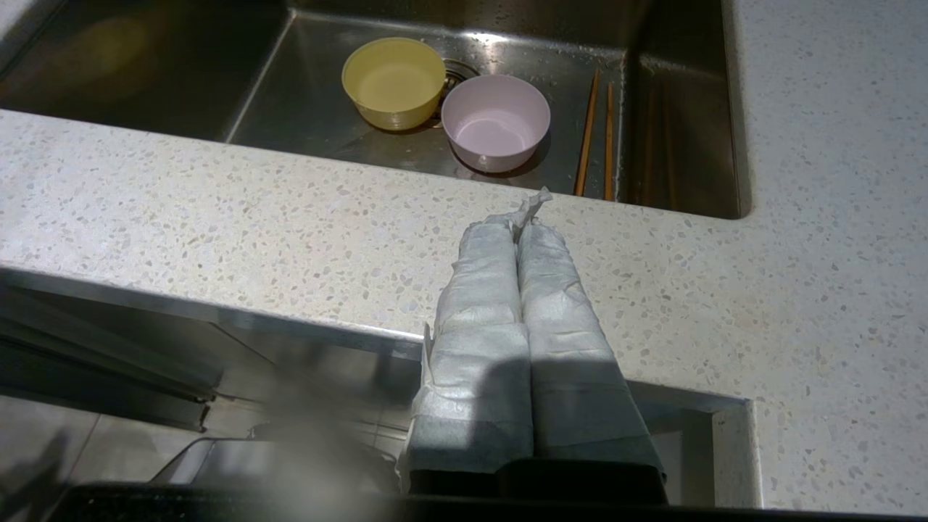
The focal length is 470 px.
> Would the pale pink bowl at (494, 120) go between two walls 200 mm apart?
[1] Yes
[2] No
[1] Yes
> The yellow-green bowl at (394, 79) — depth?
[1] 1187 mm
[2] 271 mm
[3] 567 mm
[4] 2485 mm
[3] 567 mm
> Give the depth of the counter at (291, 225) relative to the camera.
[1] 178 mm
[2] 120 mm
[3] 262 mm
[3] 262 mm
